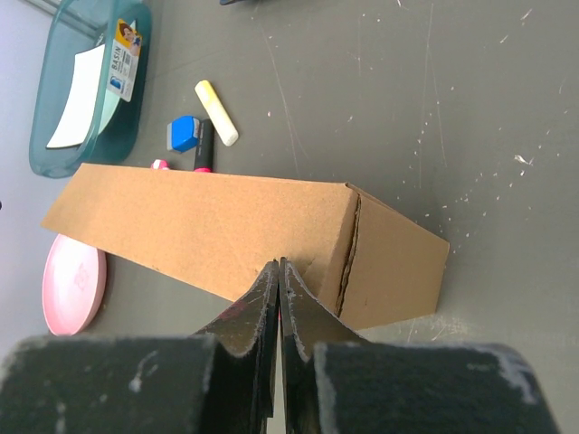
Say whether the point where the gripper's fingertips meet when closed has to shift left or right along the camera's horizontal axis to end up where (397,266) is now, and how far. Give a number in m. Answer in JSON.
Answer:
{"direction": "right", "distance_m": 0.066}

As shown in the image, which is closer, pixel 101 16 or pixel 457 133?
pixel 457 133

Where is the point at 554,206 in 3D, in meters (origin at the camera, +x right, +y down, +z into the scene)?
(0.193, -0.010, 0.255)

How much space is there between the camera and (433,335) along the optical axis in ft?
0.946

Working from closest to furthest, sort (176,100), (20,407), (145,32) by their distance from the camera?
(20,407) → (176,100) → (145,32)

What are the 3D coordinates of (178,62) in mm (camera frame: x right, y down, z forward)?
(-178, -252, 565)

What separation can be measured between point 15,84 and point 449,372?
900 mm

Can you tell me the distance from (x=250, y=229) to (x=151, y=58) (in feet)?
1.901

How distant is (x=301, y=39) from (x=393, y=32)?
0.381 ft

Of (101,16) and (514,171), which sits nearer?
(514,171)

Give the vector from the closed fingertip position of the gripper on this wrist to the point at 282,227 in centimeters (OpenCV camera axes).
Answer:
(0.1, -1.7, 0.9)

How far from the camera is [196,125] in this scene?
0.492 meters

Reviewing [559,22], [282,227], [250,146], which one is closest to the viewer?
[282,227]

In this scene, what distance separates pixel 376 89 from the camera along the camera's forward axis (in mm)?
354

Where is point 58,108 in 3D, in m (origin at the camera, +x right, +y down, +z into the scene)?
(-0.453, -0.220, 0.688)

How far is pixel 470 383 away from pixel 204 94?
1.671ft

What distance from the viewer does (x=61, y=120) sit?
0.684 metres

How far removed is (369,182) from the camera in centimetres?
34.2

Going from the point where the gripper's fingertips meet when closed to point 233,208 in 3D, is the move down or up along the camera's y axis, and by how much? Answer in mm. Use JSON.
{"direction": "up", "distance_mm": 26}

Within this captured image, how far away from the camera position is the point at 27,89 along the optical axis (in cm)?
70.1

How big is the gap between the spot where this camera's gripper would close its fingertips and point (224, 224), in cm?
4.4

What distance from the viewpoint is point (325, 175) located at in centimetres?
37.2

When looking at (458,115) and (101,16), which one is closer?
(458,115)

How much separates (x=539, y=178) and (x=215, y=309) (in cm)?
35.5

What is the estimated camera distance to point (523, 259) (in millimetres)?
261

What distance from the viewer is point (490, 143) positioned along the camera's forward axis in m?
0.286

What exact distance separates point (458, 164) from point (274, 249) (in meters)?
0.214
